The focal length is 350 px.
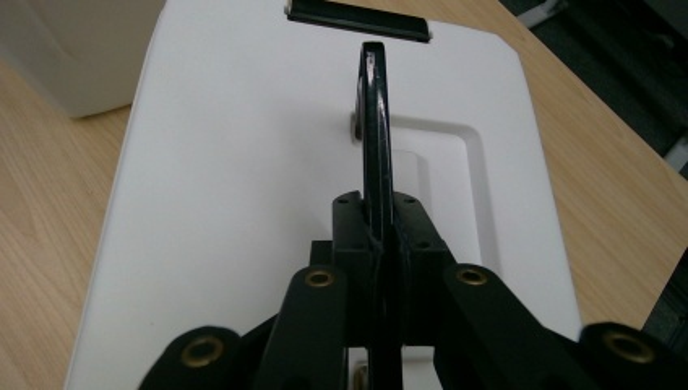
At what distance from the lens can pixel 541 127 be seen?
0.334 m

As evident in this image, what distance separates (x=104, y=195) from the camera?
232mm

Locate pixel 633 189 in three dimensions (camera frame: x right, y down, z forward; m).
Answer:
(0.275, -0.005, 0.332)

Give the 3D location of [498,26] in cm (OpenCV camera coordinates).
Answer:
(16.6, -17.9, 37.5)

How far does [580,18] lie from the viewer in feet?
5.003

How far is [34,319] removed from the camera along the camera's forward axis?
0.200m

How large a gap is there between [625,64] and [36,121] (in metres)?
1.948

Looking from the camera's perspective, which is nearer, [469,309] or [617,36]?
[469,309]

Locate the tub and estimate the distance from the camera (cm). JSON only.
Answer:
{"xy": [73, 49], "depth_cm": 19.6}

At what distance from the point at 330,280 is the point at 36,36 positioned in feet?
0.702

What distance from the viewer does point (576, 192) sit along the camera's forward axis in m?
0.315

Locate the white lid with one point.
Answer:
[226, 163]

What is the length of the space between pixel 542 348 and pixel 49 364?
250 mm

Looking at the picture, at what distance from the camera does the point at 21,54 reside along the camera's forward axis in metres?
0.184

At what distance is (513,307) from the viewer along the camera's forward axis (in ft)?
0.199

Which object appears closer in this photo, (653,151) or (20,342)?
(20,342)

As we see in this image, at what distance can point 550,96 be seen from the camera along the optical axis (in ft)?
1.156

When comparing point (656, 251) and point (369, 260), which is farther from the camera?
point (656, 251)

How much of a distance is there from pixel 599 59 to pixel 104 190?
5.988 feet
